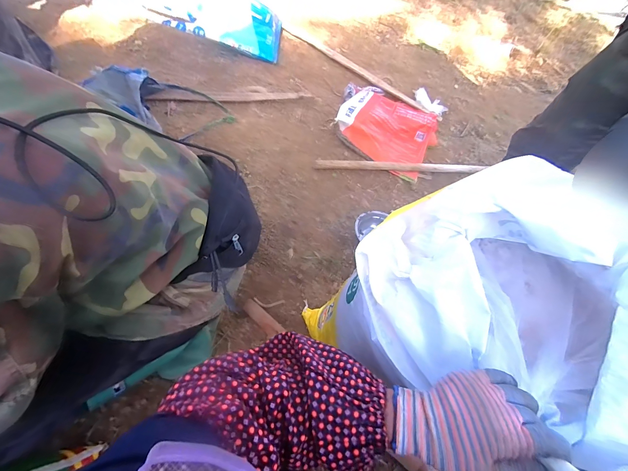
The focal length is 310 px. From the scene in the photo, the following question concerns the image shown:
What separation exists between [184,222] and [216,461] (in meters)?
0.361

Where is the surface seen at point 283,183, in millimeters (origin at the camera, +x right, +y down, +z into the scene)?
(-113, -192, 1137)

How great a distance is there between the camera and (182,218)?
0.484 meters

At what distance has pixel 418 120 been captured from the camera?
1.416m

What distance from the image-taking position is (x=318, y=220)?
3.479 ft

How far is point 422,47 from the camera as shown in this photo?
86.17 inches

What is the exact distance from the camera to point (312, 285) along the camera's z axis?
0.929m

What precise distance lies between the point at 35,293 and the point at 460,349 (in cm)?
48.1

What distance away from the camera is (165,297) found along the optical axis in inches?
20.41

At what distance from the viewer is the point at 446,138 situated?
157.3 cm

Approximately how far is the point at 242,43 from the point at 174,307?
1508 millimetres

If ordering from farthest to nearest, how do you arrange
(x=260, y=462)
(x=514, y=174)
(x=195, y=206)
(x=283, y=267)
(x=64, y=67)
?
(x=64, y=67) → (x=283, y=267) → (x=195, y=206) → (x=514, y=174) → (x=260, y=462)

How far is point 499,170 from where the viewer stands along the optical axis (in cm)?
43.2

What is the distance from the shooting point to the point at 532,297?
44.4 cm

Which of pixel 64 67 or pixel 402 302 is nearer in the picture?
pixel 402 302

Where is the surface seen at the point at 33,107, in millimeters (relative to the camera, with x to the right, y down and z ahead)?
(-317, -144, 345)

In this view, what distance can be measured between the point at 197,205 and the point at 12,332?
0.278 m

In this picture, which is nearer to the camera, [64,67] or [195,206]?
[195,206]

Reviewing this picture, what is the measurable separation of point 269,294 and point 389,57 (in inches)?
74.41

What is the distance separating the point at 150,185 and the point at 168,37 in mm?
1494

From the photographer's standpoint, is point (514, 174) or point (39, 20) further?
point (39, 20)

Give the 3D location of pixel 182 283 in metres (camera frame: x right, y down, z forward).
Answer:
(-0.226, 0.083, 0.525)

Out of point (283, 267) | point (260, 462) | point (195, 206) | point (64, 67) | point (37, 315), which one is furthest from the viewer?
point (64, 67)
